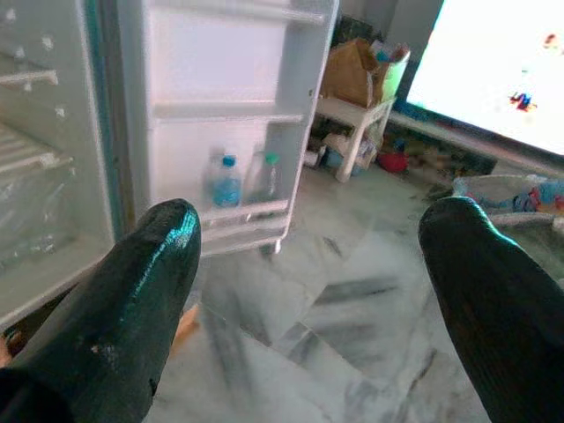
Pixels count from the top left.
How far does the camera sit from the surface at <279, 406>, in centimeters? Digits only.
87.5
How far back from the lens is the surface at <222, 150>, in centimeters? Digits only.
82.4
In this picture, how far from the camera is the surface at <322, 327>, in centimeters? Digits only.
108.4
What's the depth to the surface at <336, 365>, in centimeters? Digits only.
98.9
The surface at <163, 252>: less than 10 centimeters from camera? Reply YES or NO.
YES
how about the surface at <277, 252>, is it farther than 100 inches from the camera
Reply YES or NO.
NO
